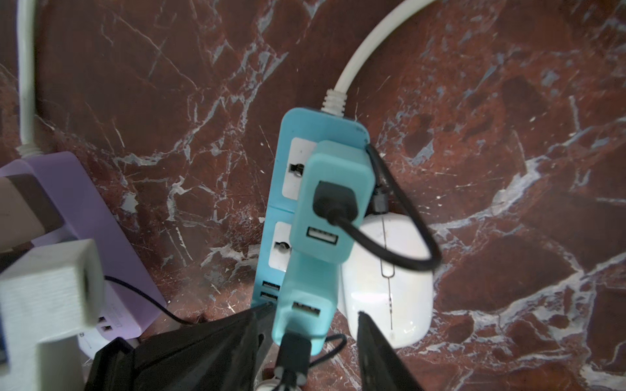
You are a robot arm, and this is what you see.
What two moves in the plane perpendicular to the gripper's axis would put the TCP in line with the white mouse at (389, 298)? 0.052 m to the right / 0.028 m down
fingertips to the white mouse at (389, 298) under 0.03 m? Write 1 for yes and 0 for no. 0
